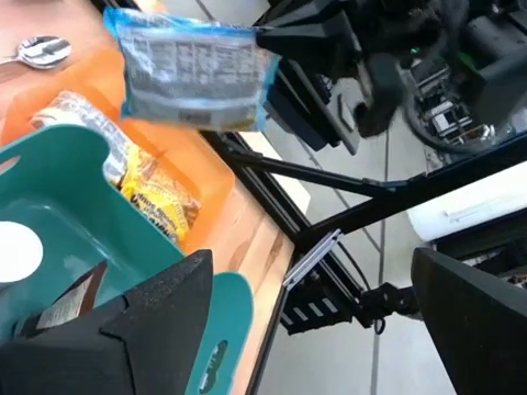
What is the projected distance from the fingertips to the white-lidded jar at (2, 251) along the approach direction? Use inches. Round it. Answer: 5 in
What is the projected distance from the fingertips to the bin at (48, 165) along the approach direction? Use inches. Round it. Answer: 9 in
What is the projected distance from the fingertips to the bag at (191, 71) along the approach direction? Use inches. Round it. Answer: 9 in
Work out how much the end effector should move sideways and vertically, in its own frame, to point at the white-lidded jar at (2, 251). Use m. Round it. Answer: left: 0.20 m, then down: 0.06 m
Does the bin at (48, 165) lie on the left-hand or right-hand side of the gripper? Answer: left
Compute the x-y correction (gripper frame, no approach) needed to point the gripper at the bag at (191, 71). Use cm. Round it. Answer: left: 9 cm, then up: 6 cm
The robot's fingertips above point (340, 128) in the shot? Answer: no
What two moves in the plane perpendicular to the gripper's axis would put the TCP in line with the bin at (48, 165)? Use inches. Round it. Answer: left: 9 in, then down: 1 in
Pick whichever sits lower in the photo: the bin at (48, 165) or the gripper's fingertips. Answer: the gripper's fingertips
